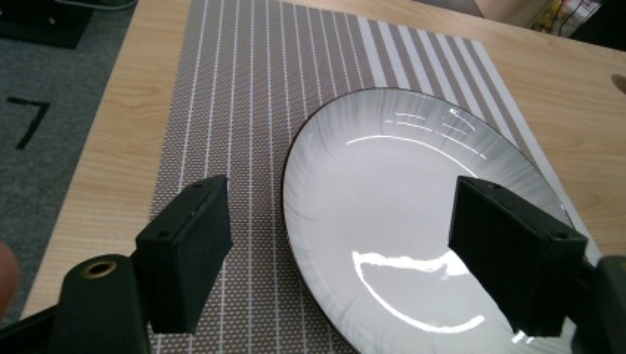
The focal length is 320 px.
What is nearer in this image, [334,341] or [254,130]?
[334,341]

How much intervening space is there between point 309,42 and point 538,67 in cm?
27.3

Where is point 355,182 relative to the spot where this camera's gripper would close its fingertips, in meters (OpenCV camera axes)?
(0.017, -0.004, 0.092)

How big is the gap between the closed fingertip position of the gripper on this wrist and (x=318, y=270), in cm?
6.7

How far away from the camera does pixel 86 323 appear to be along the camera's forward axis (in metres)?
0.05

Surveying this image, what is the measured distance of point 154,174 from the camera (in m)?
0.17

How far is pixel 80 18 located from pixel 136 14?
3.771ft

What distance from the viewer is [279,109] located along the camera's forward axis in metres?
0.22

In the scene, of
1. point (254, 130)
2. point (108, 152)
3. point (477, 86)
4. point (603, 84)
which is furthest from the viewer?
point (603, 84)

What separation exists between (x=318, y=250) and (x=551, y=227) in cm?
12.2

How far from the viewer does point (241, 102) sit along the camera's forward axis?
0.22 metres

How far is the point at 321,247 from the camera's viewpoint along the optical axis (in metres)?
0.18

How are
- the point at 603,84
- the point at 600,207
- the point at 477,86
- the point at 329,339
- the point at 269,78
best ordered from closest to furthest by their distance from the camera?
the point at 329,339 < the point at 269,78 < the point at 600,207 < the point at 477,86 < the point at 603,84

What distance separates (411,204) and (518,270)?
14.1 cm

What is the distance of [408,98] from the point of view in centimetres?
22.0

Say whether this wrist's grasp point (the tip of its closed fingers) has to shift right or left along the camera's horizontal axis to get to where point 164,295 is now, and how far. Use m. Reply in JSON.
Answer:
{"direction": "left", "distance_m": 0.040}

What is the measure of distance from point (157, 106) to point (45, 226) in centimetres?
77.3

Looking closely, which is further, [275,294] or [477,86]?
[477,86]

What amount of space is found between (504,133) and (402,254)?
0.548ft

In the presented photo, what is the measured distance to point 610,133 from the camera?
0.33 m

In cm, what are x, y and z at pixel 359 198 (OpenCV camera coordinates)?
(2.9, 1.3, 20.0)

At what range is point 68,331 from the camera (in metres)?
0.05

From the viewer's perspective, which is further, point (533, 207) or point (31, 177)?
point (31, 177)

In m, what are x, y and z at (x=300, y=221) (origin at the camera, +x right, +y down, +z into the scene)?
(-0.007, 0.024, 0.169)

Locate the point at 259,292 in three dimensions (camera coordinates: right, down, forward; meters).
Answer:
(-0.027, 0.057, 0.157)

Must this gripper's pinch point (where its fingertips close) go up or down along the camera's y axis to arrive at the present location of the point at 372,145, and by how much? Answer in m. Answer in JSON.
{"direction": "up", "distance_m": 0.029}

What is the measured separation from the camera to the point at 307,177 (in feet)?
0.60
